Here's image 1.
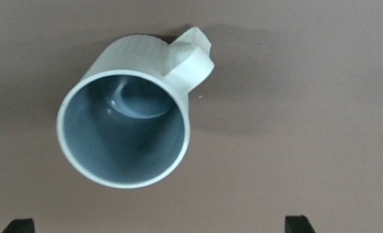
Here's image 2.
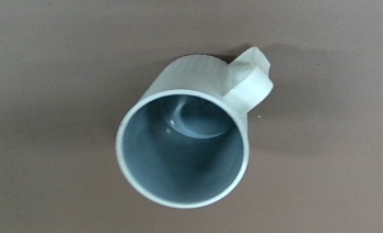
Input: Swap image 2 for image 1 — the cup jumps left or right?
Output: left
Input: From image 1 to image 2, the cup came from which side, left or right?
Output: left
